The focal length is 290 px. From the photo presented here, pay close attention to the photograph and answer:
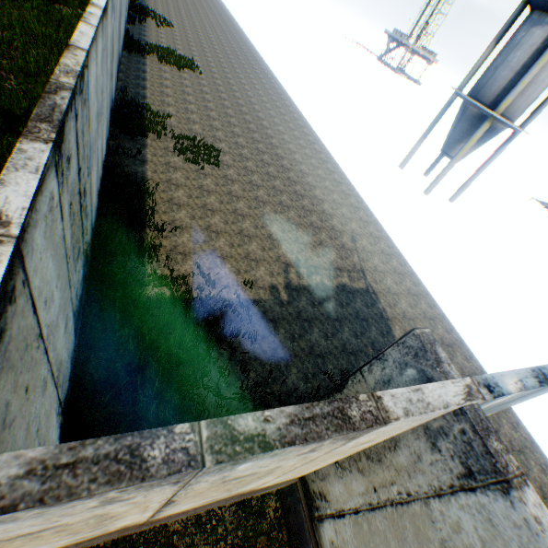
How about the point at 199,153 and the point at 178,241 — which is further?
the point at 199,153

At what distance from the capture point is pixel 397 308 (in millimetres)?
9588

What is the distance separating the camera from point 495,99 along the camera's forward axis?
1602cm

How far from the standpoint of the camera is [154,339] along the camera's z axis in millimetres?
5308

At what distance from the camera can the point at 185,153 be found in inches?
414

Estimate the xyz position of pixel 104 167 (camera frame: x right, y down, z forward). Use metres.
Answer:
(-4.38, -2.76, 7.64)

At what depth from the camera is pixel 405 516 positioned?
275 cm

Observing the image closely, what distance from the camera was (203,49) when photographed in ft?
69.2

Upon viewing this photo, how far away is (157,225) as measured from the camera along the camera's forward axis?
7.31 m

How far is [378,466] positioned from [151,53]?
20.5m

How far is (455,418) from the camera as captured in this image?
2411 millimetres

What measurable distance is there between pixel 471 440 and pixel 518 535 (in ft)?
1.90

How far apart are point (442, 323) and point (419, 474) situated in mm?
8592

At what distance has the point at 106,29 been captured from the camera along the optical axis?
6216 millimetres

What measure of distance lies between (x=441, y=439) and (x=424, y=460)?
296mm

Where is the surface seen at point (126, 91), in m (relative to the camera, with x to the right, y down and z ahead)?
(-5.71, -7.06, 11.49)

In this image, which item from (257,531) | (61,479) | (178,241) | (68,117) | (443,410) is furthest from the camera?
(178,241)

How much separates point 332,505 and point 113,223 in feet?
22.6

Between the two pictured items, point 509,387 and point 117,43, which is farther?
point 117,43

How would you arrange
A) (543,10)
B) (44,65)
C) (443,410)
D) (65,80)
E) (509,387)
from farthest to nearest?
(543,10)
(44,65)
(65,80)
(509,387)
(443,410)

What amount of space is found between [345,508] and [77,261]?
484cm

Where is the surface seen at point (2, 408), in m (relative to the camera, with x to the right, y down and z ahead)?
(-1.61, 0.80, 1.74)

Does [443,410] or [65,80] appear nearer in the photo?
[443,410]
